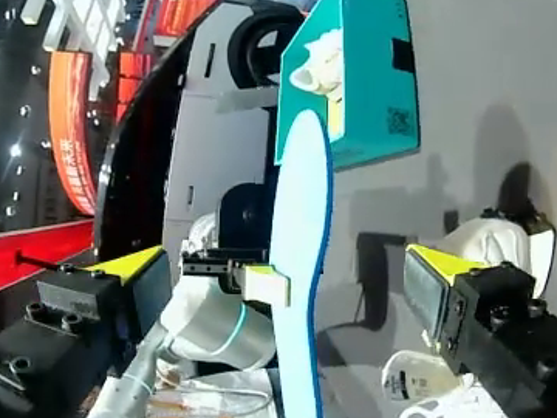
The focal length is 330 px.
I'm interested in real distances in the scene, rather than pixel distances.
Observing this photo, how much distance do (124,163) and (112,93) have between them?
414.7 cm

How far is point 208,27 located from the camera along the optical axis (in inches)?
102.56

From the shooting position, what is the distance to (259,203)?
328mm

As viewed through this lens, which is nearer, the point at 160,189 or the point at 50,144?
the point at 160,189

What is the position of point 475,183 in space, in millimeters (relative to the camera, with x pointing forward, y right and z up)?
(369, 253, 21)

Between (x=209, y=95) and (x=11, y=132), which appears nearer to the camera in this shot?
(x=209, y=95)

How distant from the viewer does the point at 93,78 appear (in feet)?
18.17

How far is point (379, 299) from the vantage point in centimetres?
57.5

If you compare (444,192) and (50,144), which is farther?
(50,144)

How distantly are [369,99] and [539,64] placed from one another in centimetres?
25.6

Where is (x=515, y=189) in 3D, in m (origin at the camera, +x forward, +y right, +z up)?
(0.305, 0.270, 0.007)

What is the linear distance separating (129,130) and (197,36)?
3.427 ft

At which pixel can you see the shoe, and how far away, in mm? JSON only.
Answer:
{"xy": [497, 234], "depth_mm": 255}

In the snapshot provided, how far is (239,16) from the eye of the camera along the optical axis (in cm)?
267.2

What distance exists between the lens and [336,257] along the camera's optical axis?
2.498 ft

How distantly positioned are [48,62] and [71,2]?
4.543 ft

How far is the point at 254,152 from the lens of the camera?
2.78 metres

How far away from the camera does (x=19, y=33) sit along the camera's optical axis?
12.805 ft

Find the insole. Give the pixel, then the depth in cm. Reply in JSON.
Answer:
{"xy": [299, 243], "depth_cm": 21.6}
